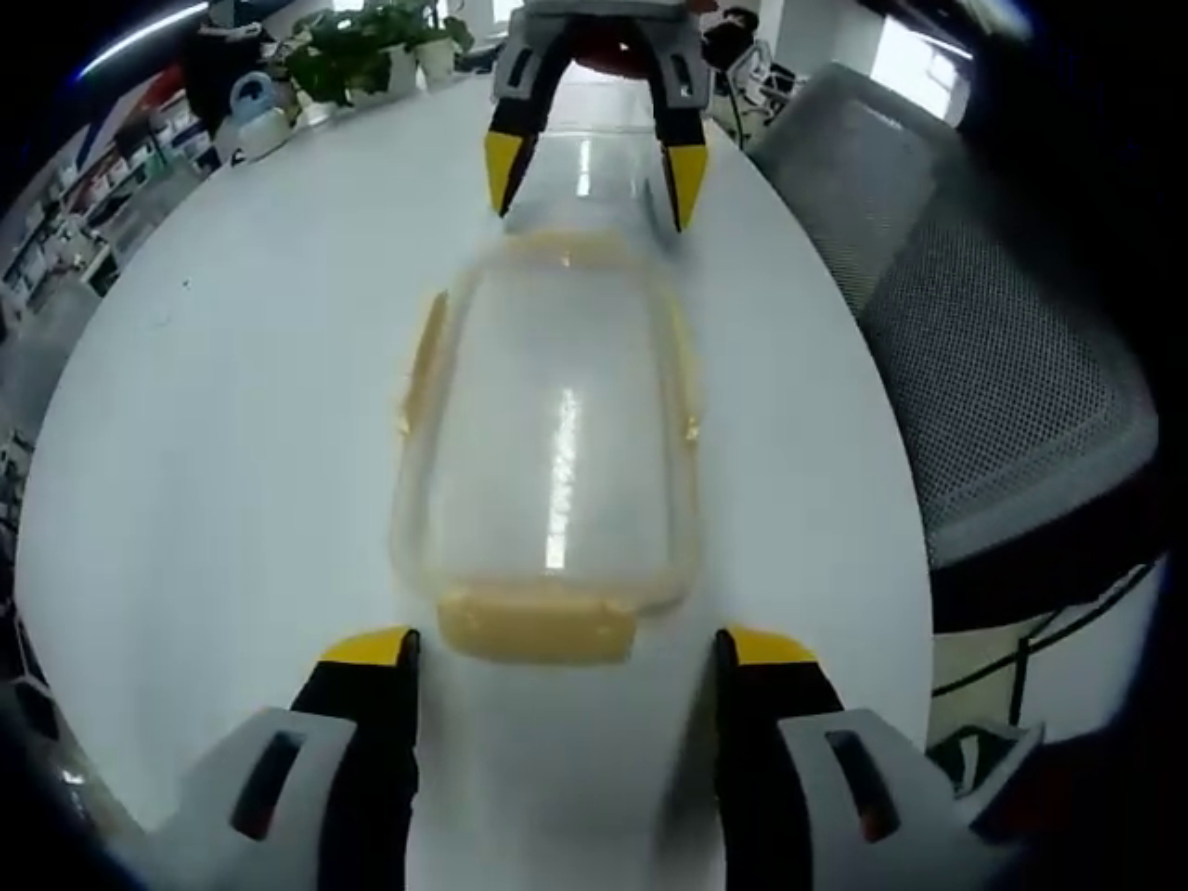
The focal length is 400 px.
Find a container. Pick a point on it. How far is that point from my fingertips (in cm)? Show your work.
Where the fingertips would meet: pixel (577, 600), depth ≈ 12.4 cm
Container: pixel (546, 505), depth ≈ 14.2 cm
Forward = object depth − fingertip depth = 14.2 − 12.4 = 1.8 cm
Right of the fingertips ≈ -1.1 cm
Down from the fingertips ≈ -3.0 cm
Total distance = √(forward² + right² + down²) = √(1.8² + (-1.1)² + (-3.0)²) = 3.7 cm
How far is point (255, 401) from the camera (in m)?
0.159
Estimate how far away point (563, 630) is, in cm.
12.3
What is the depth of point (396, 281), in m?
0.195
